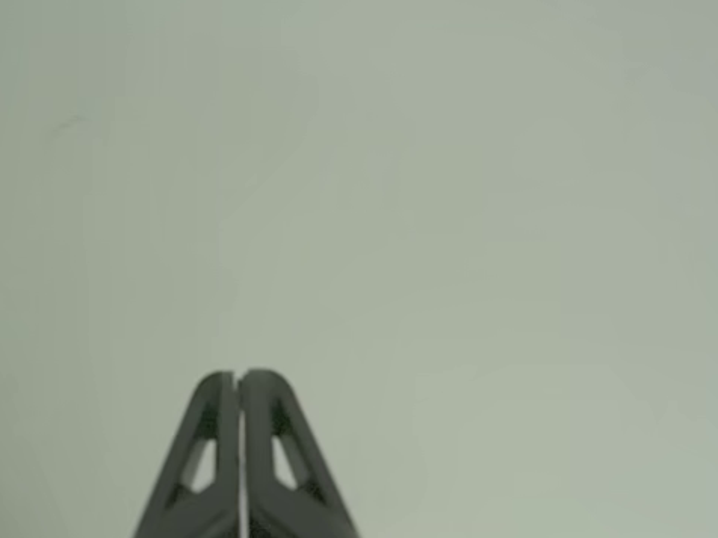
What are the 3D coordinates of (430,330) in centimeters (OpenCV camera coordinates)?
(5.9, 5.3, 64.6)

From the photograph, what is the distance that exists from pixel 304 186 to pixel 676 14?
0.274 meters

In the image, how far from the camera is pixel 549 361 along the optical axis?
26.58 inches

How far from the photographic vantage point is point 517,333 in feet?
2.158

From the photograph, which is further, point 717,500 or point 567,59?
point 717,500

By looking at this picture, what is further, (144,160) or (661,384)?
(661,384)

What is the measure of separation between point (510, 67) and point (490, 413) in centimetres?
30.6

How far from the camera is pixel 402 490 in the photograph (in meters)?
0.728

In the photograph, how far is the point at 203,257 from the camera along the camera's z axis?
1.920ft

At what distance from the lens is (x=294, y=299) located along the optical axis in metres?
0.614

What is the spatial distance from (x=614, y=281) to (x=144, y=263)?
38.1 centimetres

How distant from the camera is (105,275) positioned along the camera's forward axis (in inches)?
22.86

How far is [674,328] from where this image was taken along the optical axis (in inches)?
26.45

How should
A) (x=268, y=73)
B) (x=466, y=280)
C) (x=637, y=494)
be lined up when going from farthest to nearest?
1. (x=637, y=494)
2. (x=466, y=280)
3. (x=268, y=73)

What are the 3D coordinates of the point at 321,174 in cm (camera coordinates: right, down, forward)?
(-2.9, -7.0, 56.7)

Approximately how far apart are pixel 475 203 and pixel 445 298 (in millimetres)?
85

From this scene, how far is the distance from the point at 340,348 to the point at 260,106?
0.220 metres

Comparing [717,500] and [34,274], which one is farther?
[717,500]

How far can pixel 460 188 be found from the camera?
0.590 m

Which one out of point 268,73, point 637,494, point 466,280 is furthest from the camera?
point 637,494

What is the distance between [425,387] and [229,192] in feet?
0.829

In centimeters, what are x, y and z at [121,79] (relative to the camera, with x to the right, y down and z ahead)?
(-16.6, -13.5, 51.3)

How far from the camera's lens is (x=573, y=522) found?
2.519 feet
